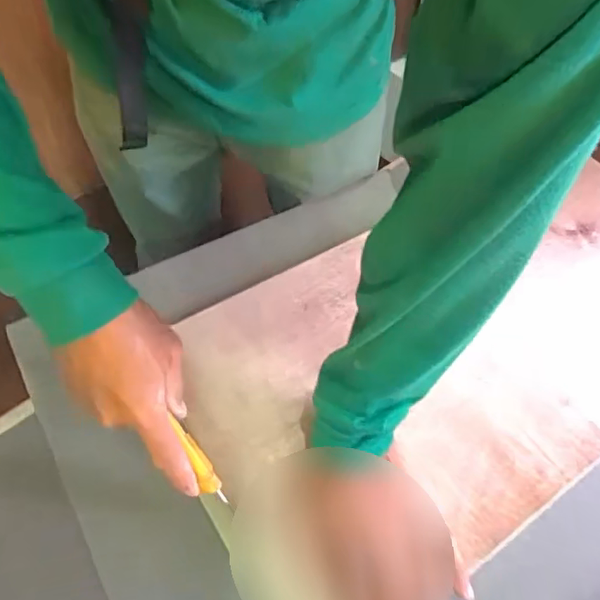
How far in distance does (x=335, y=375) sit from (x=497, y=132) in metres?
0.221

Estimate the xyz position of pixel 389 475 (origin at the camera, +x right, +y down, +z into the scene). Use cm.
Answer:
(6.6, 12.8, 40.2)

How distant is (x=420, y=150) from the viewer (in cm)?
25.0

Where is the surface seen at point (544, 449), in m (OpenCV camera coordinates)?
(0.206, 0.125, 0.458)

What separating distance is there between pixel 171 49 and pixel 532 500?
46.3 centimetres

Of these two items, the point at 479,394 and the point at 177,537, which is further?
the point at 479,394

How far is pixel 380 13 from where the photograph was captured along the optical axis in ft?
1.493

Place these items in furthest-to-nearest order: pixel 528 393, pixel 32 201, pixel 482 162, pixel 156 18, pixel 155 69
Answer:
1. pixel 528 393
2. pixel 155 69
3. pixel 156 18
4. pixel 32 201
5. pixel 482 162

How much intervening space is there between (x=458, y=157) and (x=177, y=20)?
283 mm

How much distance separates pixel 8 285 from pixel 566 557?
0.459 meters

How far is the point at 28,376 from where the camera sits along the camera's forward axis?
47.3 centimetres

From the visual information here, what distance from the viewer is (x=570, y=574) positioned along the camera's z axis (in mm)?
432

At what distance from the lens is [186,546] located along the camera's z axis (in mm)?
416

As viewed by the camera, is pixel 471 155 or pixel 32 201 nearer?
pixel 471 155

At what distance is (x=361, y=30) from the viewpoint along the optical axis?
45.1 centimetres

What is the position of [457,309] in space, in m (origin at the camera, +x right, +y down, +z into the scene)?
(0.092, 0.005, 0.314)

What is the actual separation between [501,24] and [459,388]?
1.177 ft

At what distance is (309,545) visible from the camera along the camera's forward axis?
40.1 cm

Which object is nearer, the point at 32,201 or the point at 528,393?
the point at 32,201

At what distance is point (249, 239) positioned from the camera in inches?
22.87

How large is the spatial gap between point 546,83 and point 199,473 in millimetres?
319

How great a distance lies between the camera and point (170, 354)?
35.6 cm

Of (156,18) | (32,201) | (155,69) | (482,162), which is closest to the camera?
(482,162)
